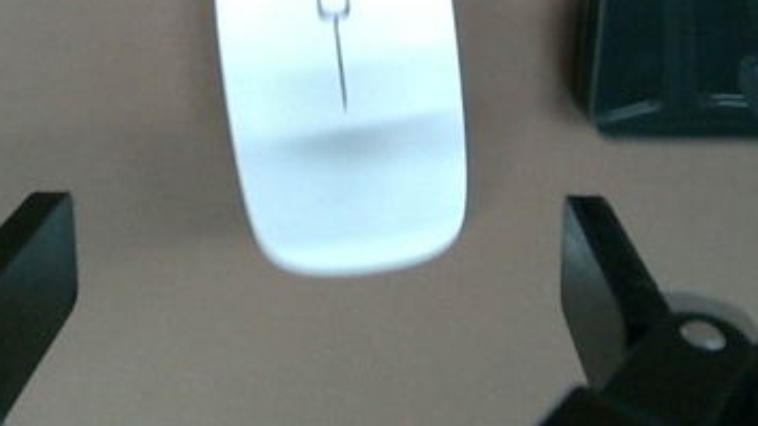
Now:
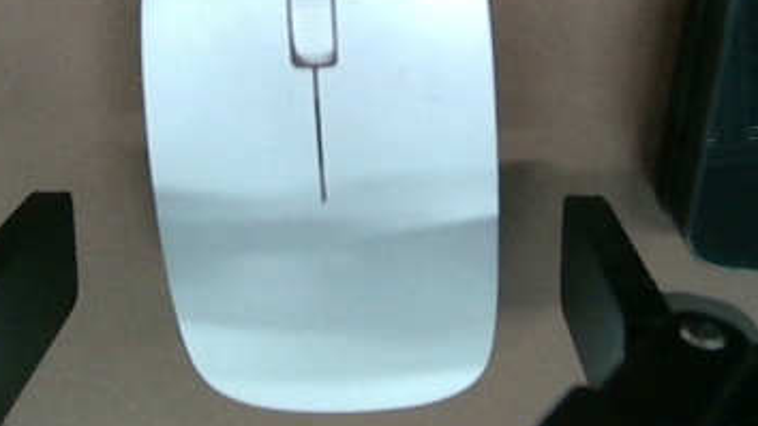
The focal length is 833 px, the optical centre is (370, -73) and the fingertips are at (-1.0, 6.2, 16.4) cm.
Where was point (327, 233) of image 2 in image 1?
[349, 134]
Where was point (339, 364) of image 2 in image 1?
[360, 232]
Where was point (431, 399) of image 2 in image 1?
[423, 255]
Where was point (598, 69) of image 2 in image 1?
[524, 9]
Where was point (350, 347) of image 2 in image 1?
[367, 218]
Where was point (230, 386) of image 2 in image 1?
[286, 253]
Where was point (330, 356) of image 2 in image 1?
[353, 227]
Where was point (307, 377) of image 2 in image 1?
[339, 243]
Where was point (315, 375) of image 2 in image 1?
[344, 241]
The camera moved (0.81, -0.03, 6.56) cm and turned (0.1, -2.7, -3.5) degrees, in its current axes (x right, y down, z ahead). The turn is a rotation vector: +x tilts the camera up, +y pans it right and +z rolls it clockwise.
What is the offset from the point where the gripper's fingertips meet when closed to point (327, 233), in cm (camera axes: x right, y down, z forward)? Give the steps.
In image 1: (349, 134)
Lens distortion: small
Without the rotation = (349, 134) rotated by (-0.1, 2.7, 3.5) degrees = (376, 135)
Disparity in y = 135 - 233 = -98 px
Pixels from centre = 135 - (-73) = 208 px
Depth = (focal length * move down - pixels from centre * move ahead) / disparity = (833 * (-0.03) - 208 * 6.56) / (-98) = (-24.99 - 1364.48) / (-98) = -1389.47 / (-98) = 14.2 cm
Right of the camera = (x - centre x) * depth / focal length = (327 - 370) * 14.2 / 833 = -0.7 cm
Down from the camera = (y - centre y) * depth / focal length = (233 - (-73)) * 14.2 / 833 = 5.2 cm
From the fingertips = (right, down, depth) - fingertips = (-0.7, 5.2, 14.2) - (-1.0, 6.2, 16.4) = (0.3, -1.0, -2.2) cm
Between the fingers? maybe
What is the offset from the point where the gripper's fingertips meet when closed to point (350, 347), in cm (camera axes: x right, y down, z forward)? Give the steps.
In image 1: (367, 218)
Lens distortion: small
Without the rotation = (367, 218) rotated by (-0.1, 2.7, 3.5) degrees = (388, 220)
Disparity in y = 220 - 347 = -127 px
Pixels from centre = 220 - (-73) = 293 px
Depth = (focal length * move down - pixels from centre * move ahead) / disparity = (833 * (-0.03) - 293 * 6.56) / (-127) = (-24.99 - 1922.08) / (-127) = -1947.07 / (-127) = 15.3 cm
Right of the camera = (x - centre x) * depth / focal length = (350 - 370) * 15.3 / 833 = -0.4 cm
Down from the camera = (y - centre y) * depth / focal length = (347 - (-73)) * 15.3 / 833 = 7.7 cm
From the fingertips = (right, down, depth) - fingertips = (-0.4, 7.7, 15.3) - (-1.0, 6.2, 16.4) = (0.6, 1.5, -1.1) cm
Between the fingers? maybe
